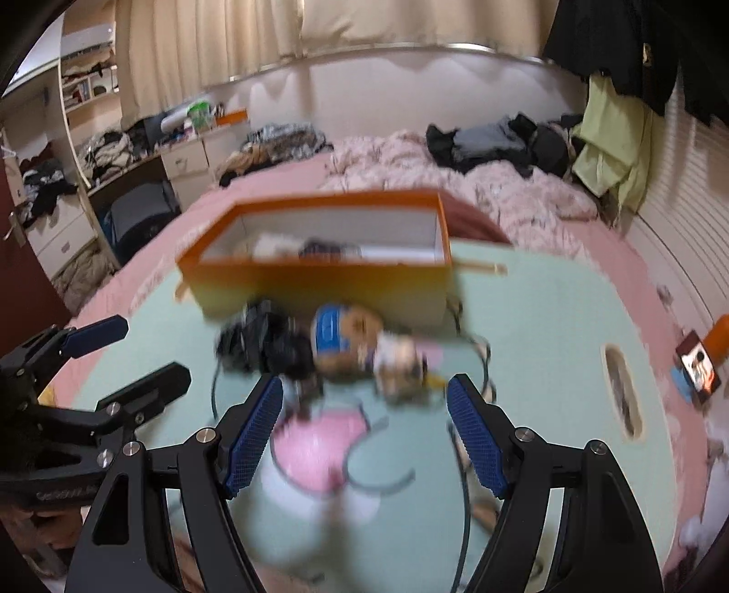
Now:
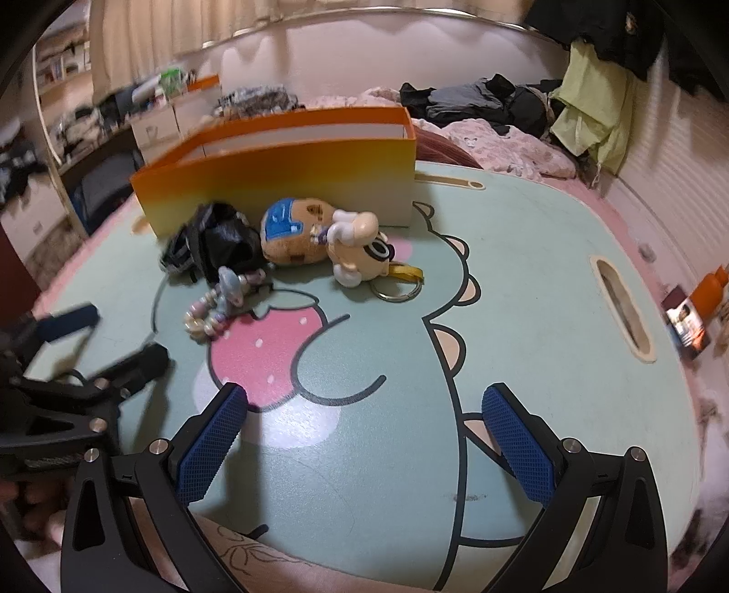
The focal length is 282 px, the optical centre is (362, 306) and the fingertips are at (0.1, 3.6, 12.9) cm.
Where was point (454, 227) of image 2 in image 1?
[479, 323]
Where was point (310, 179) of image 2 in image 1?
[353, 286]
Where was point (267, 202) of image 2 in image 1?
[313, 301]
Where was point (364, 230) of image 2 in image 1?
[404, 362]
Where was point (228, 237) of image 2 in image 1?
[286, 355]
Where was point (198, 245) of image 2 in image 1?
[258, 357]
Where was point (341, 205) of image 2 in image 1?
[382, 311]
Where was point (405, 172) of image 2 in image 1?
[440, 287]
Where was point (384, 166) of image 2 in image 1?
[422, 283]
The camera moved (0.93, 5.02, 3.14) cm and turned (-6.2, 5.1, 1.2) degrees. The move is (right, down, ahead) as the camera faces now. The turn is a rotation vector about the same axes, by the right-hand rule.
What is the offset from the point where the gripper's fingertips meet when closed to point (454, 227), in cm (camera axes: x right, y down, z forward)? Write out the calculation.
Match in image 1: (479, 323)
Lens distortion: too large to triangulate
Depth: about 19.6 cm
Right of the camera: about 6.9 cm
Down from the camera: about -5.8 cm
From the fingertips = (right, down, depth) - fingertips = (6.9, -5.8, 19.6) - (0.1, 3.6, 12.9) = (6.8, -9.4, 6.7) cm
Is that point where the fingertips would close? no
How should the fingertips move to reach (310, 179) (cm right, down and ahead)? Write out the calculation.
Match in image 1: (353, 286)
Lens distortion: too large to triangulate
Depth: about 16.8 cm
Right of the camera: about -3.4 cm
Down from the camera: about -8.2 cm
From the fingertips = (right, down, depth) - fingertips = (-3.4, -8.2, 16.8) - (0.1, 3.6, 12.9) = (-3.5, -11.8, 3.9) cm
Is that point where the fingertips would close? no
